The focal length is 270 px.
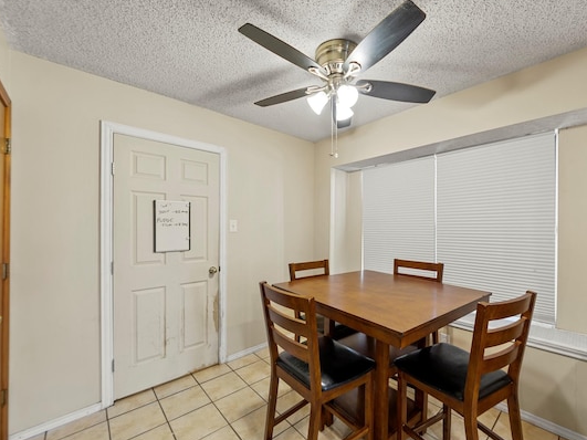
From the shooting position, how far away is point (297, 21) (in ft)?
4.55

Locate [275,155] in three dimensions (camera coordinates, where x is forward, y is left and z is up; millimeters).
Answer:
(3076, 183, 733)

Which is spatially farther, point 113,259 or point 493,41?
point 113,259

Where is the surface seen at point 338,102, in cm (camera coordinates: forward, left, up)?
(155, -27, 69)

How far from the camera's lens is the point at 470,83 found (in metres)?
1.93

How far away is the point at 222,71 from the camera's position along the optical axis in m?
1.92

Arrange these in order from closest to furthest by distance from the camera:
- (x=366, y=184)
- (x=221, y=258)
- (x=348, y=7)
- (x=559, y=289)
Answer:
(x=348, y=7), (x=559, y=289), (x=221, y=258), (x=366, y=184)

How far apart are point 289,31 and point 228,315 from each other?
2.38 m

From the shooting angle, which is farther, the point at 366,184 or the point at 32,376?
the point at 366,184

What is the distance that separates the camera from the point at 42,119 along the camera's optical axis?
186 cm

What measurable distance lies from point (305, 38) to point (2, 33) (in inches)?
65.3

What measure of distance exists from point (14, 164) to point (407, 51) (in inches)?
98.1

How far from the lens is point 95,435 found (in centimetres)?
182

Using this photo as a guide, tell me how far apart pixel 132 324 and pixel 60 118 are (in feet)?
5.03

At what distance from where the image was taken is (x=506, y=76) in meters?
1.80

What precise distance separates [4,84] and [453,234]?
10.9 feet

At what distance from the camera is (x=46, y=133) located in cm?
188

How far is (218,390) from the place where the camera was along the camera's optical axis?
2233 mm

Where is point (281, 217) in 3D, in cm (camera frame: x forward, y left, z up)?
(314, 12, 3)

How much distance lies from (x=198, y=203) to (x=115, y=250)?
2.34 ft

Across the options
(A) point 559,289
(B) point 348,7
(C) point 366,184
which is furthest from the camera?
(C) point 366,184

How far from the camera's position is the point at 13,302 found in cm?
177
